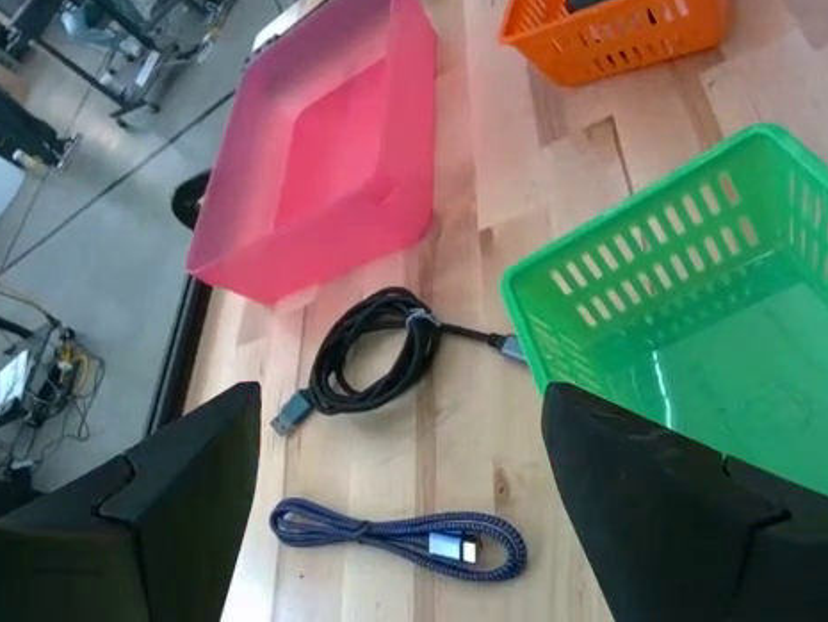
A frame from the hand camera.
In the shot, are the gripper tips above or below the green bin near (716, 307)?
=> below
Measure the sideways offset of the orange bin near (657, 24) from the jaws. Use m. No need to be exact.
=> right: 0.15m
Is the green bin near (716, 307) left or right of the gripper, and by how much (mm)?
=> right: 141mm
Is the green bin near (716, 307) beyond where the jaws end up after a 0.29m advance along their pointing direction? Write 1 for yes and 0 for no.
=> 0
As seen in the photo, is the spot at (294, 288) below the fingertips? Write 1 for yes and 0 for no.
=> 0
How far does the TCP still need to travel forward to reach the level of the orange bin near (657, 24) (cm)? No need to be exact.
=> 23cm
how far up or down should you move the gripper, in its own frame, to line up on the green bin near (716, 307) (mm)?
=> down: 26mm
